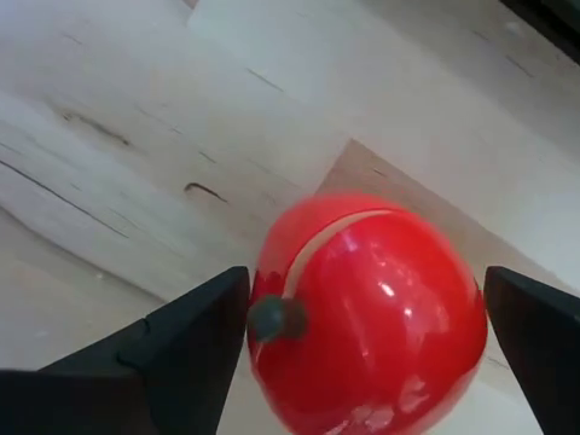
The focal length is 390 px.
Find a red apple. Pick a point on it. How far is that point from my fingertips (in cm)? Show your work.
Where the fingertips would meet: at (380, 282), depth ~ 10.9 cm
Red apple: at (367, 315), depth ~ 7.7 cm
Ahead = object depth - fingertip depth = 7.7 - 10.9 = -3.2 cm
Right of the fingertips ~ -0.5 cm
Down from the fingertips ~ 0.1 cm
Distance = sqrt(ahead**2 + right**2 + down**2) = sqrt((-3.2)**2 + (-0.5)**2 + 0.1**2) = 3.2 cm
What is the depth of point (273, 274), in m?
0.092
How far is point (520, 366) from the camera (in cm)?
9.1
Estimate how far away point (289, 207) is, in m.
0.120
